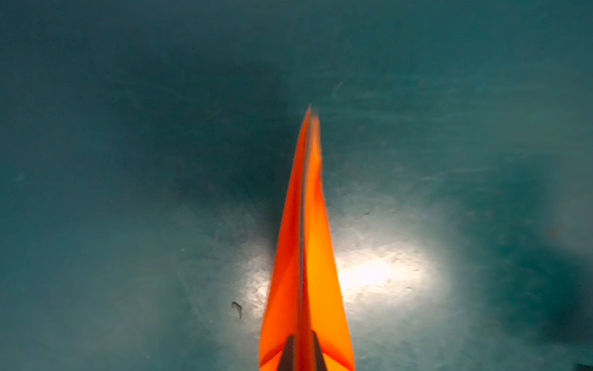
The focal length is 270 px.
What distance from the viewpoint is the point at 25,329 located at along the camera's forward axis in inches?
5.86

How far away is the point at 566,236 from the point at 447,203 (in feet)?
0.25

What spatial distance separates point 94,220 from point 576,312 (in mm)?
284

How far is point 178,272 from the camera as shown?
0.473 ft

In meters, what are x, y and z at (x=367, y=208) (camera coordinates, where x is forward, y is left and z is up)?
(0.140, -0.037, -0.012)

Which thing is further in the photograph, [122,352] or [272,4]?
[122,352]

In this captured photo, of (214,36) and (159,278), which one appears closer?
(214,36)

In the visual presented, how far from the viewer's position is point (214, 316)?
152 millimetres

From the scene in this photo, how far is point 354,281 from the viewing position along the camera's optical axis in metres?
0.15

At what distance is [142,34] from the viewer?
0.12m

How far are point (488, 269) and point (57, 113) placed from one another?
0.769ft

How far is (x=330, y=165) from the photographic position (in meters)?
0.13

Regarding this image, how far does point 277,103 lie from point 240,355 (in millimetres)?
136

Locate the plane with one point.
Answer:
(306, 258)

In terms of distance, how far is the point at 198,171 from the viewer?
5.15 inches

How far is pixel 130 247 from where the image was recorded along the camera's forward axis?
0.457 ft

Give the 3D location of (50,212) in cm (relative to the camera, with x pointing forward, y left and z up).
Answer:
(13.3, 12.0, -1.2)
